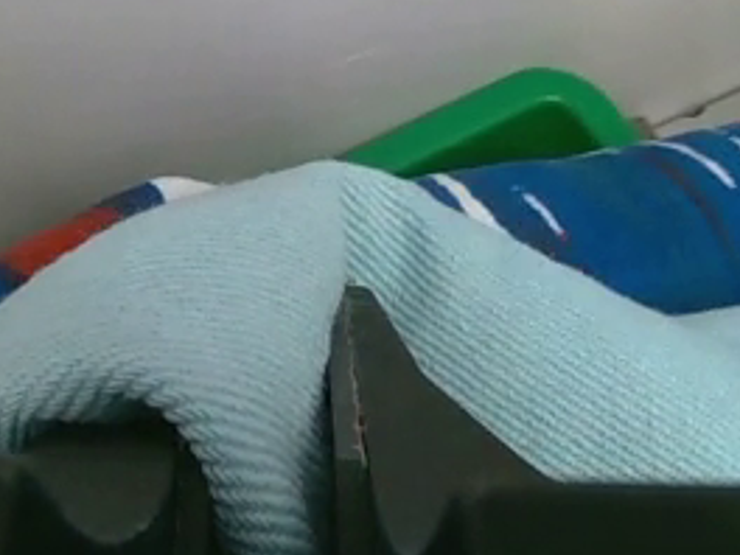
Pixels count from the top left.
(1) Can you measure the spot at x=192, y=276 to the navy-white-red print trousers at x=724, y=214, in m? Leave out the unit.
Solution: 0.138
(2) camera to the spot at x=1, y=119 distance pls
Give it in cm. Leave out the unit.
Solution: 20.7
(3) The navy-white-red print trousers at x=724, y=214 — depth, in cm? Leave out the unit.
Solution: 21.6
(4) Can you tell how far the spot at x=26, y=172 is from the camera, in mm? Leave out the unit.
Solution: 228
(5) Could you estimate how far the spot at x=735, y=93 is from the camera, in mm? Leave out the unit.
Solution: 403
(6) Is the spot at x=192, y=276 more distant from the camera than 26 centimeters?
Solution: No.
